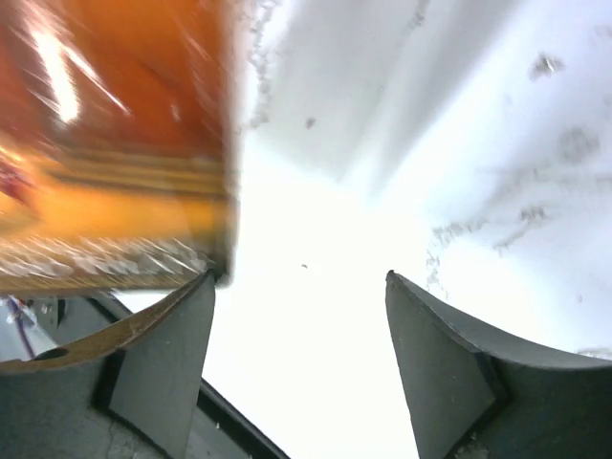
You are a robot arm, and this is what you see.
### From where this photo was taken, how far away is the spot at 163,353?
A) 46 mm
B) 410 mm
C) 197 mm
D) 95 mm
D

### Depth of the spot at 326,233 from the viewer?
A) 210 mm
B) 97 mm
A

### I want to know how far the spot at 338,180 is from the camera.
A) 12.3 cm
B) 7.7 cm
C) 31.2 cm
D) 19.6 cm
D

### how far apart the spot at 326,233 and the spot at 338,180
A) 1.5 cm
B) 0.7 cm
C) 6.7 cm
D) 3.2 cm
D

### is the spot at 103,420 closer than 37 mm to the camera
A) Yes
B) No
B

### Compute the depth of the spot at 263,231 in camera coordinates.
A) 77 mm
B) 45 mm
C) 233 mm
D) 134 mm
C

